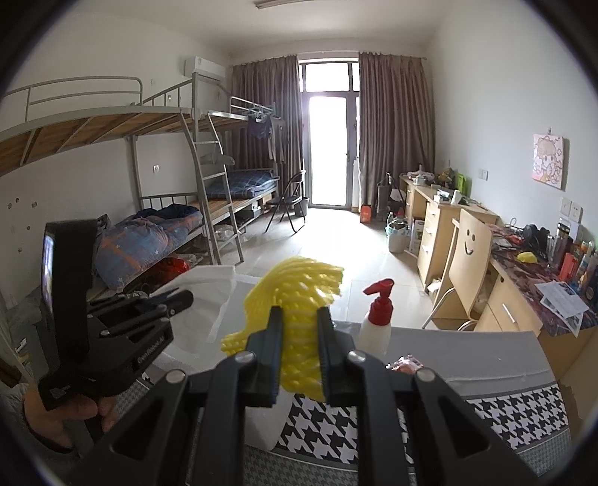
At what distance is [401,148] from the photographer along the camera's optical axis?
2.970 m

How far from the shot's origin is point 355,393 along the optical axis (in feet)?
0.213

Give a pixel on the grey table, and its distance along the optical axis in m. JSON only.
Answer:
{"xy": [467, 355], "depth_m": 0.322}

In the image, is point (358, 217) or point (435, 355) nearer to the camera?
point (435, 355)

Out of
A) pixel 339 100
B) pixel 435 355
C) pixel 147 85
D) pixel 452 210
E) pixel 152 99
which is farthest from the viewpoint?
pixel 339 100

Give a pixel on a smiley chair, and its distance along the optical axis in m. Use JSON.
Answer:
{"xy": [471, 247], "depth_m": 0.848}

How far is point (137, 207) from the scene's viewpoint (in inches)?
80.56

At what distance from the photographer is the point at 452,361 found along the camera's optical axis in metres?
0.320

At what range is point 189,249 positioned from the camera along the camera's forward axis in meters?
2.236

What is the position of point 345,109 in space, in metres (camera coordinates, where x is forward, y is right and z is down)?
(3.076, 0.728, -2.311)

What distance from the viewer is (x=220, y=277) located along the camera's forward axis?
0.226 m

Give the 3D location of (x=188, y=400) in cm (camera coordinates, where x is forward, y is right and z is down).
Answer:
(6.0, -3.8, 5.0)

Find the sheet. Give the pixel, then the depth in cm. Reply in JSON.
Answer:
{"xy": [209, 295], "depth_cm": 22.0}

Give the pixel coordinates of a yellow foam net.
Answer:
(299, 288)

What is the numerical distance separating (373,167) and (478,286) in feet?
9.295

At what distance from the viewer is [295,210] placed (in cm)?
335.2

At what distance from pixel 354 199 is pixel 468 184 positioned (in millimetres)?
2018

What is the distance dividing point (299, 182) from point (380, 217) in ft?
4.061

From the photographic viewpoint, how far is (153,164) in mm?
2167

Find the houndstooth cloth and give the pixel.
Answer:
(505, 415)

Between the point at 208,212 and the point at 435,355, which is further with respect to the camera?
the point at 208,212

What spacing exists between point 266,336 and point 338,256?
7.468 ft

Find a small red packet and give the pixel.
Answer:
[406, 363]
